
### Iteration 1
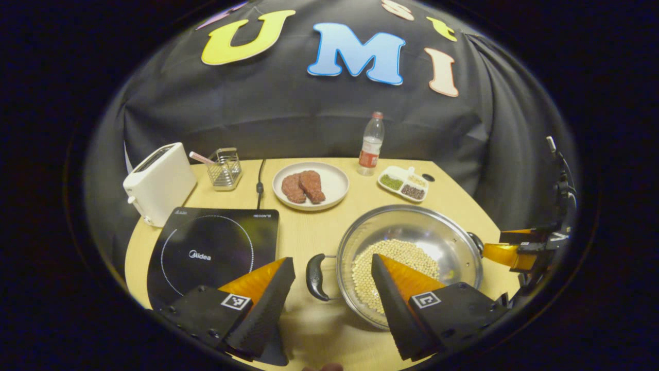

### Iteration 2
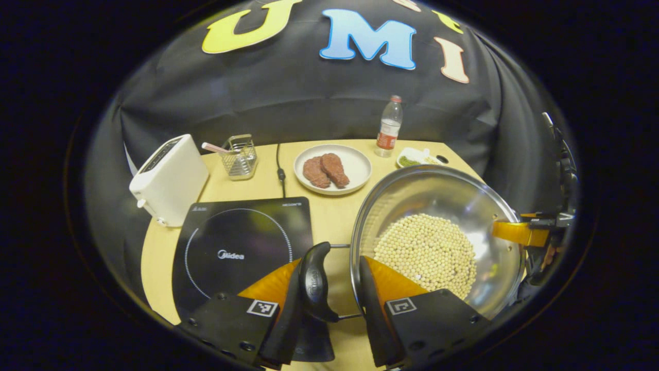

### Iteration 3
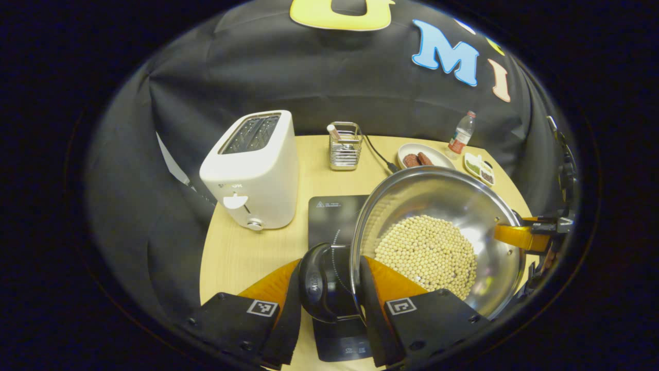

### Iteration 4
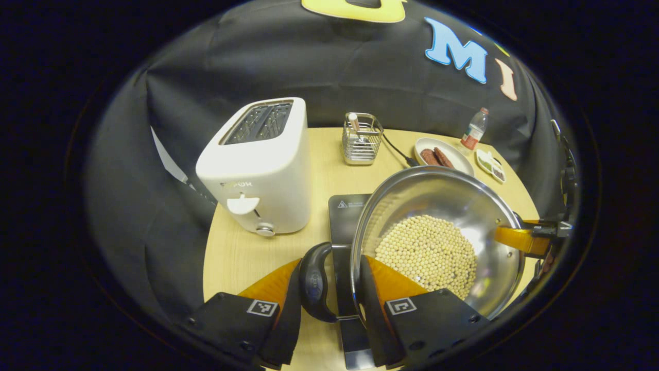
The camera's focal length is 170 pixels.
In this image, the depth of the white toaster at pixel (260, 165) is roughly 14.3 cm.
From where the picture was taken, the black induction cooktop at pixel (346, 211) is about 24.3 cm away.
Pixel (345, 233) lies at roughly 21.8 cm from the camera.
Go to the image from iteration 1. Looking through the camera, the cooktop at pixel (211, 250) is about 21.3 cm away.
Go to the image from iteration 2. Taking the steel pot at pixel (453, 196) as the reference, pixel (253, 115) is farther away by 24.1 cm.
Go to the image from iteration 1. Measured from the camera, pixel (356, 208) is 41.6 cm away.
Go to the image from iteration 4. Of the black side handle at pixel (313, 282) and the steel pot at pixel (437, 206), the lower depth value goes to the black side handle.
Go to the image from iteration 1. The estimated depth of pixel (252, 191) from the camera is 45.1 cm.
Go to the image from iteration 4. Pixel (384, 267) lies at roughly 11.7 cm from the camera.
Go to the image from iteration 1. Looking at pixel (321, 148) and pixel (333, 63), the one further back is pixel (321, 148).
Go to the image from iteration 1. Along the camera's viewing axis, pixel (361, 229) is 26.9 cm out.
